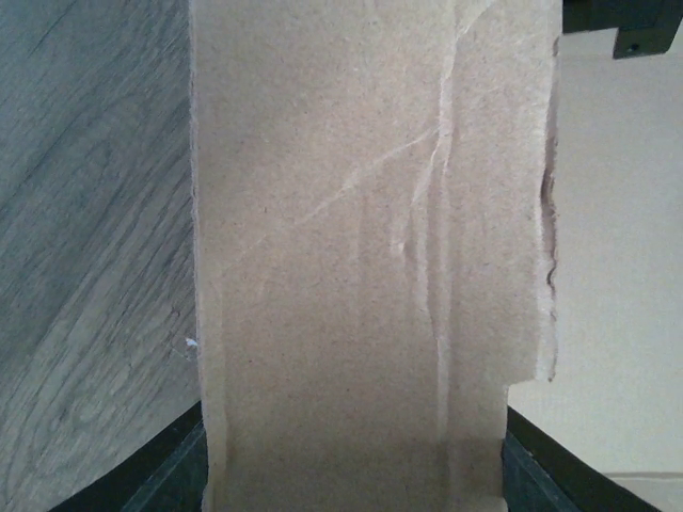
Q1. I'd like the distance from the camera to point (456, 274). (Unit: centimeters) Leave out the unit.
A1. 6.8

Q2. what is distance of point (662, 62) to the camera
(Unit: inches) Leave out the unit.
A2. 9.6

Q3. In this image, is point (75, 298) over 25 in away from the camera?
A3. No.

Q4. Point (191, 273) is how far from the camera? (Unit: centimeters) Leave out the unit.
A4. 25.3

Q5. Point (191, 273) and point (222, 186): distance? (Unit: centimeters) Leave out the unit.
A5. 19.9

